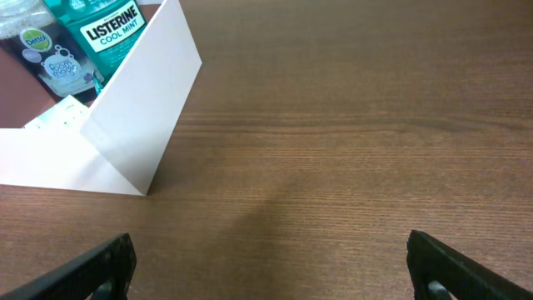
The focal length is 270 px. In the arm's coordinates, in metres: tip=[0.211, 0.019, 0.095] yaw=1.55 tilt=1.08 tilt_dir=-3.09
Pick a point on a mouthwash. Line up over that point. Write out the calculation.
Mouthwash: at (109, 33)
Spot straight below the gripper: (284, 297)
Offset right in the image ≈ -0.150 m
Offset up in the image ≈ 0.208 m
Image right, in the arm's axes = (cos(yaw), sin(yaw)) = (cos(1.55), sin(1.55)) = (0.021, 1.000)
Image up, in the arm's axes = (-sin(yaw), cos(yaw)) = (-1.000, 0.021)
Move = offset right · image right + offset up · image up = -0.150 · (0.021, 1.000) + 0.208 · (-1.000, 0.021) = (-0.211, -0.146) m
Goal = tip + move = (0.211, 0.019) + (-0.211, -0.146) = (0.000, -0.127) m
Distance to move = √((-0.211)² + (-0.146)²) = 0.257 m
Lined up to begin with (within 0.02 m)? 0.257 ≥ 0.02, so no
